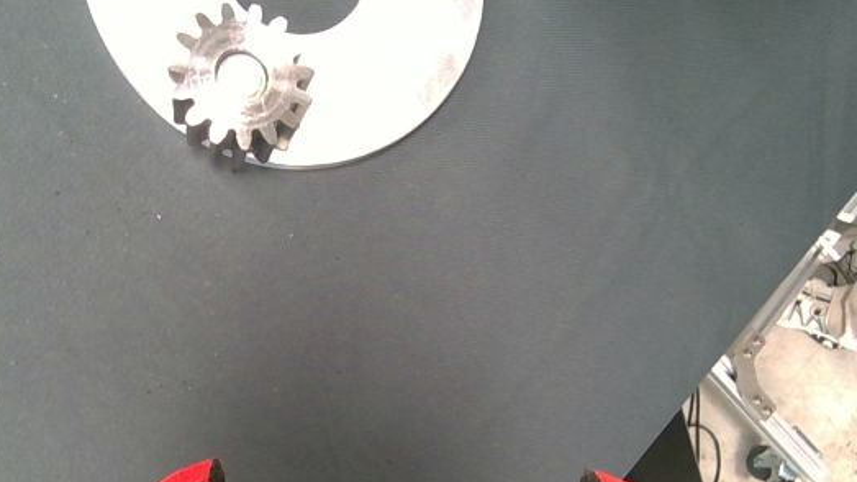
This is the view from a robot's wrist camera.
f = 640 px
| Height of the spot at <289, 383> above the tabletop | 0.0 inches |
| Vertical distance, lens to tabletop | 8.6 inches |
